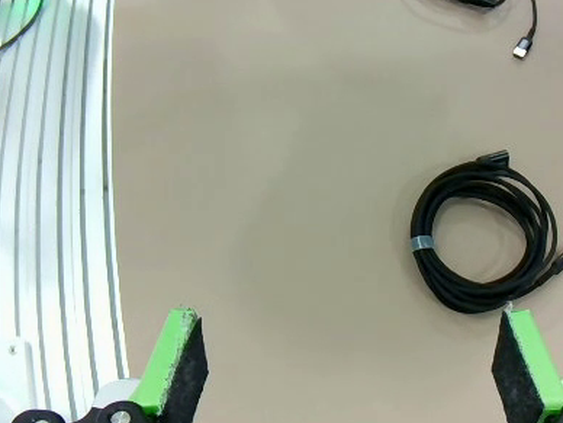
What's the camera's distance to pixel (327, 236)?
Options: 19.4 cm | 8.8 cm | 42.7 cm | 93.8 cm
42.7 cm
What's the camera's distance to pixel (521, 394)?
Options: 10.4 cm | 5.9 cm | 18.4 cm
10.4 cm
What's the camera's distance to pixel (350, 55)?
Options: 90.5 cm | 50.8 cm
50.8 cm
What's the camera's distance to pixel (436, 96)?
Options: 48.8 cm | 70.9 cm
48.8 cm
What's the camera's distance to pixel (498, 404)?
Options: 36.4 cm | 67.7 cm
36.4 cm
